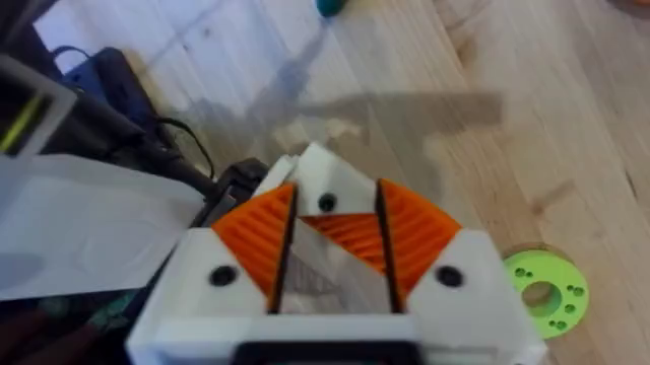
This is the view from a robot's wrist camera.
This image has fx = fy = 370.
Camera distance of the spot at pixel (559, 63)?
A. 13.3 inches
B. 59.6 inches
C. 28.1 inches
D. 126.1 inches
A. 13.3 inches
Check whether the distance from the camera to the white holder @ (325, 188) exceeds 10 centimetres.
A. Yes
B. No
A. Yes
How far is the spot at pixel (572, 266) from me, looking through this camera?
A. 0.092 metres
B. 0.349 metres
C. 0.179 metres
B. 0.349 metres
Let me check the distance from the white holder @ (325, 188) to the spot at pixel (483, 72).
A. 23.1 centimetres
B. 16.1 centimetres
A. 23.1 centimetres
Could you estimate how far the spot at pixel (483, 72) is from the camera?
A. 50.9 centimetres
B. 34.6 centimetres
B. 34.6 centimetres
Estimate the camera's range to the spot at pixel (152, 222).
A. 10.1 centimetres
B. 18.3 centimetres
B. 18.3 centimetres
